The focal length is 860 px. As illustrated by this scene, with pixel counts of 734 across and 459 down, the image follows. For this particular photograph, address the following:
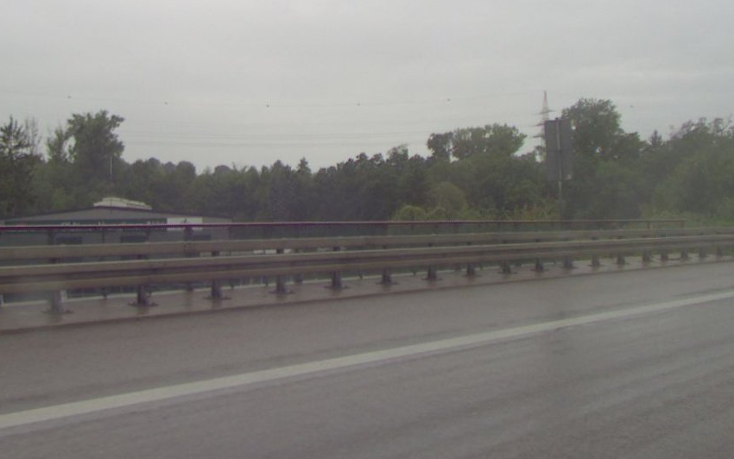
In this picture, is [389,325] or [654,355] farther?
[389,325]

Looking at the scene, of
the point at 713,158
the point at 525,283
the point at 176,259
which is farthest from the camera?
the point at 713,158

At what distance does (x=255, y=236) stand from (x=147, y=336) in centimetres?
417

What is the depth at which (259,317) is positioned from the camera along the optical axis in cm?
1069

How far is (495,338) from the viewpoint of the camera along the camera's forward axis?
32.0 feet

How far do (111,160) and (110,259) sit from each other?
53705 millimetres

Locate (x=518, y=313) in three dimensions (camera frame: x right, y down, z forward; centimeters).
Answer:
(195, 107, 1200)

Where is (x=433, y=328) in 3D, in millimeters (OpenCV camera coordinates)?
(738, 1096, 10330)

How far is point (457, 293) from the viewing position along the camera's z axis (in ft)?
46.2

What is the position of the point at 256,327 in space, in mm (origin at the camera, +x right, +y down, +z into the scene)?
(-1293, 1099, 9920)

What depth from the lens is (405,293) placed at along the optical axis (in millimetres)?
13874

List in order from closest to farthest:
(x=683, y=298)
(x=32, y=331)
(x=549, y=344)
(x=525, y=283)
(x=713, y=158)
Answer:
(x=32, y=331) → (x=549, y=344) → (x=683, y=298) → (x=525, y=283) → (x=713, y=158)

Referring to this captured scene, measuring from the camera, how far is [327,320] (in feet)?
35.0

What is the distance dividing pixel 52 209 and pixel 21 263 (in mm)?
55203

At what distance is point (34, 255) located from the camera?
9.87 m

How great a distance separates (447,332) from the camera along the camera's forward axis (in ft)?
32.7

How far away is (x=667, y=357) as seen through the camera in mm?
9009

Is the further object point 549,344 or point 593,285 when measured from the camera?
point 593,285

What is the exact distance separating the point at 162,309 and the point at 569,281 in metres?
9.06

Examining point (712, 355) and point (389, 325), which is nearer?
point (712, 355)

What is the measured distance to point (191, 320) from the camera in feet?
33.0

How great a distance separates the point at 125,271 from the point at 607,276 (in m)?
11.0

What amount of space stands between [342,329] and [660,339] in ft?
11.1
